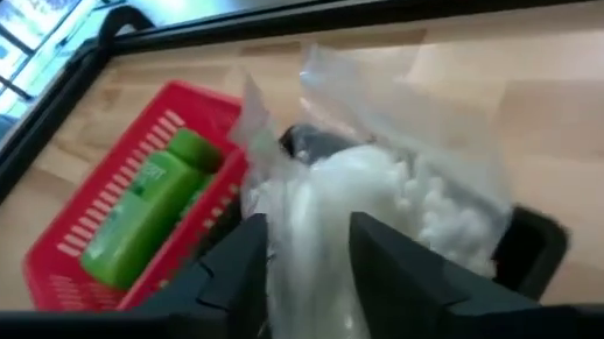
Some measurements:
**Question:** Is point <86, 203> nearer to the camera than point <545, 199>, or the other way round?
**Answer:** point <545, 199>

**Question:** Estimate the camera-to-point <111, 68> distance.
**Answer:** approx. 50.9 centimetres

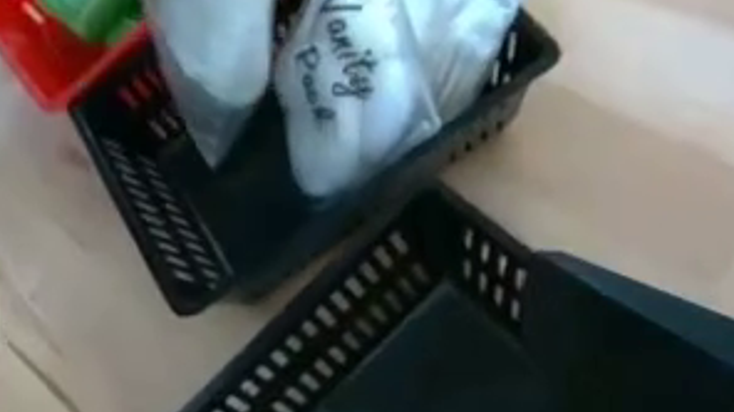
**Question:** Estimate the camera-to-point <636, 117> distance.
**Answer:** approx. 32.0 centimetres

